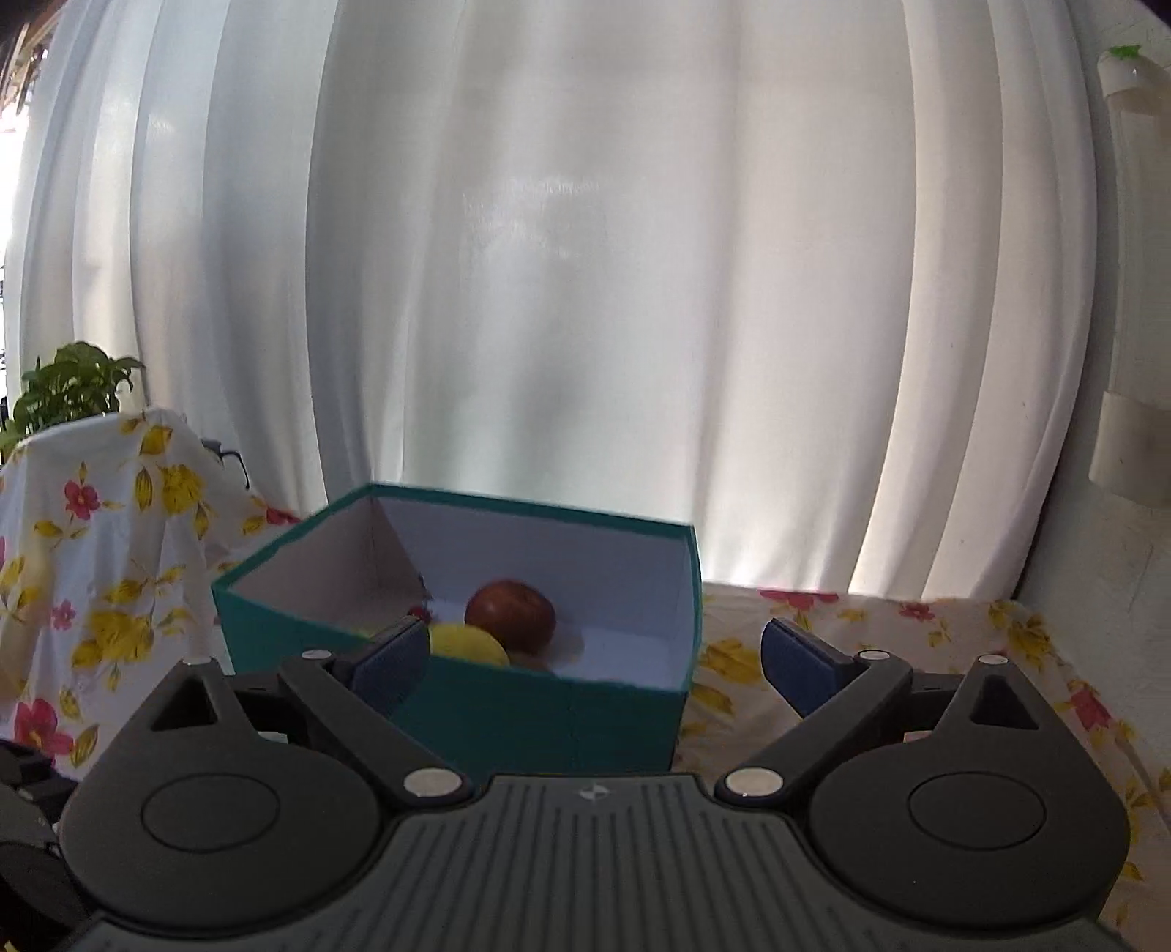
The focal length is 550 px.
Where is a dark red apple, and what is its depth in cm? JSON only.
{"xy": [514, 613], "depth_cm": 38.9}
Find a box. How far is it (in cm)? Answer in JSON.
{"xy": [620, 580], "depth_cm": 44.2}
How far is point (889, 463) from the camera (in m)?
0.475
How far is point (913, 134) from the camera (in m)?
0.352
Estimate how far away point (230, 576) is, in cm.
28.6
